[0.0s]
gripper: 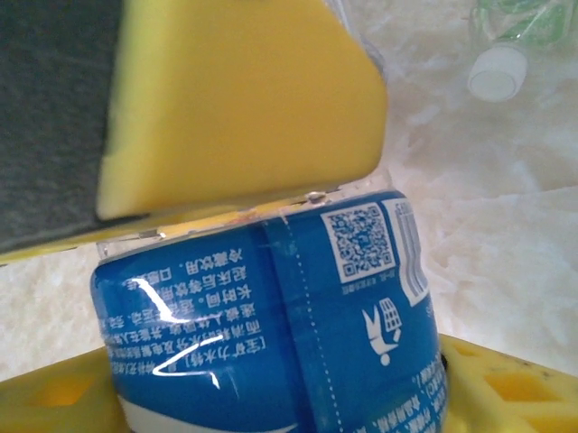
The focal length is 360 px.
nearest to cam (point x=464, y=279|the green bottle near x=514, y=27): point x=464, y=279
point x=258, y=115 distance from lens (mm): 41
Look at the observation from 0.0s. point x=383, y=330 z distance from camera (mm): 60
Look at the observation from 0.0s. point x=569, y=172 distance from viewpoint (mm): 214
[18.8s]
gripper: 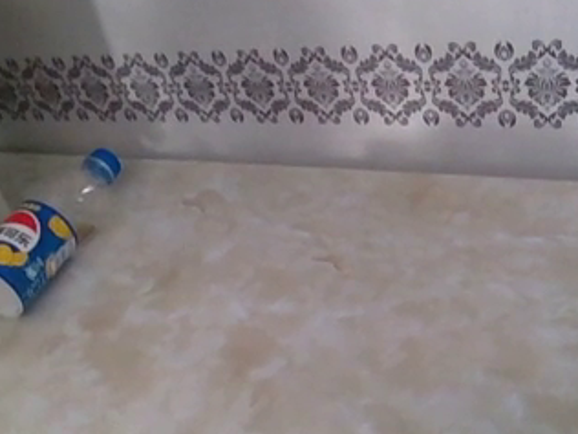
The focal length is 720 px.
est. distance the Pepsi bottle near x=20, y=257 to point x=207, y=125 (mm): 215
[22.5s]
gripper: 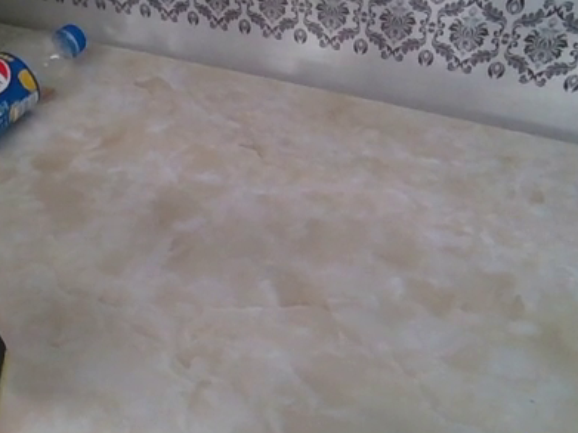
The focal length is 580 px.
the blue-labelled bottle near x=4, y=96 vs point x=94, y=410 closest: point x=94, y=410
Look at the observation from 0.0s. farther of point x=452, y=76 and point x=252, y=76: point x=452, y=76
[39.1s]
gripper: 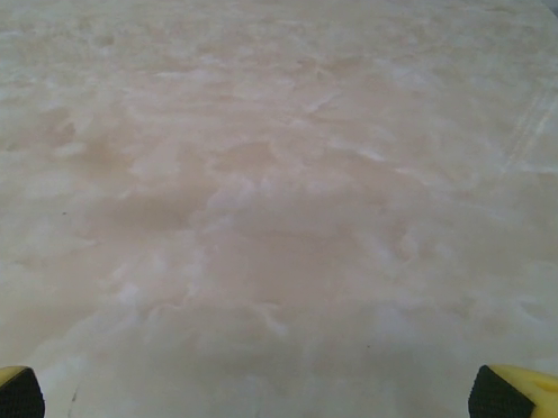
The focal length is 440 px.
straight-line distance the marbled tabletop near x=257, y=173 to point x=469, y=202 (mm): 113
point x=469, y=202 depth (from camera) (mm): 235
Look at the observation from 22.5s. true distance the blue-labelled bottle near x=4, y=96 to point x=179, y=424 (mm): 348
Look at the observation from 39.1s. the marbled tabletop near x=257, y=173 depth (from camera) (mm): 245
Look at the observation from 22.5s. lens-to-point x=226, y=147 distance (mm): 513
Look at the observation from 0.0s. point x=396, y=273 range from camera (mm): 63
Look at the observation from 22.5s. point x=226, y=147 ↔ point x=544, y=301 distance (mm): 275
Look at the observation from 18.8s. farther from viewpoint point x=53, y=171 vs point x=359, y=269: point x=53, y=171
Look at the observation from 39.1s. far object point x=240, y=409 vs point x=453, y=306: point x=453, y=306
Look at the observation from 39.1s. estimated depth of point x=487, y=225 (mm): 225
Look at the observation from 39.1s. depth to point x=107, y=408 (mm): 158
